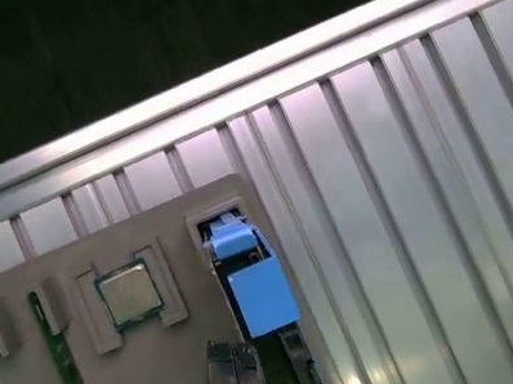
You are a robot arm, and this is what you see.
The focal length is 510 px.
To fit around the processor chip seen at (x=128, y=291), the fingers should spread 0.035 m.
